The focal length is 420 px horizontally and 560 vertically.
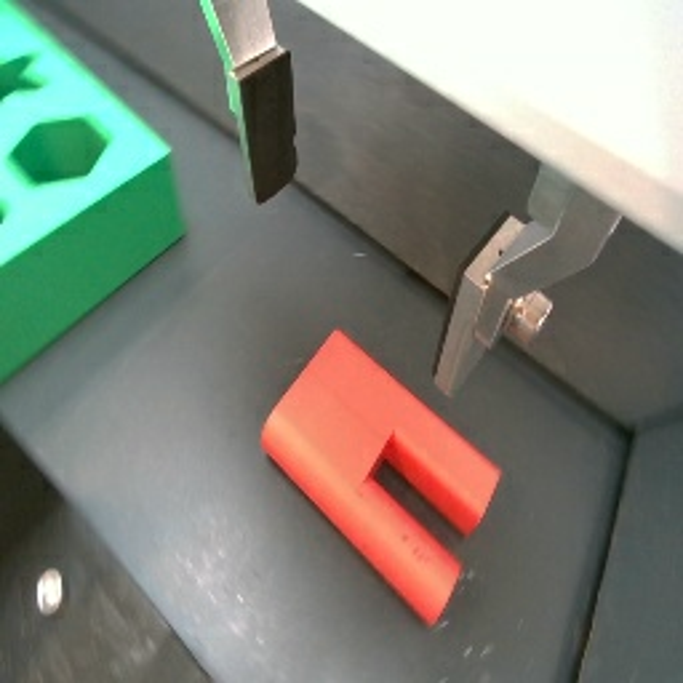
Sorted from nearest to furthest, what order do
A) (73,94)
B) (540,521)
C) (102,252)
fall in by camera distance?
1. (540,521)
2. (102,252)
3. (73,94)

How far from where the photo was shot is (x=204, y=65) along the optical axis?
0.34 meters

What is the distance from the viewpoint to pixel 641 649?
0.17m

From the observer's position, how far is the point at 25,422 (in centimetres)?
21.3

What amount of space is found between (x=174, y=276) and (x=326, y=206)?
0.374 ft

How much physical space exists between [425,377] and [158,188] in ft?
0.59

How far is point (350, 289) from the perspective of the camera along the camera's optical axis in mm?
275

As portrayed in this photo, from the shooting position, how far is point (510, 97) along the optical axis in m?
0.06

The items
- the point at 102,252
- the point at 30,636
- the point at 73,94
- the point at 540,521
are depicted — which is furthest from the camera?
the point at 73,94

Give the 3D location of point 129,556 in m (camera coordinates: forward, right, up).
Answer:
(0.189, -0.094, -0.074)

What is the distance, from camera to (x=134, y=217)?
0.24 metres

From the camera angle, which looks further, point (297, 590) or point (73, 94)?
point (73, 94)

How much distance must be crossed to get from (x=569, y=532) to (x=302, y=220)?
0.718ft

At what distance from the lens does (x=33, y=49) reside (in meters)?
0.28

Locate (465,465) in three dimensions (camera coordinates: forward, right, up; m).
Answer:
(0.199, 0.063, -0.045)

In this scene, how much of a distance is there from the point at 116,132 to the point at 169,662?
0.22 m

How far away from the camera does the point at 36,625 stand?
0.17m

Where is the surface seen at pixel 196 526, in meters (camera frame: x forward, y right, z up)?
(0.198, -0.066, -0.066)

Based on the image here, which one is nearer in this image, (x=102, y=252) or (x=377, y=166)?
(x=102, y=252)

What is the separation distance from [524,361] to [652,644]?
0.405ft

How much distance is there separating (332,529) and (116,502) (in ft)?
0.34

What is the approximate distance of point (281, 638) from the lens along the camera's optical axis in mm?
180

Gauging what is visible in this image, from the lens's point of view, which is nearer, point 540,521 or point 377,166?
point 540,521
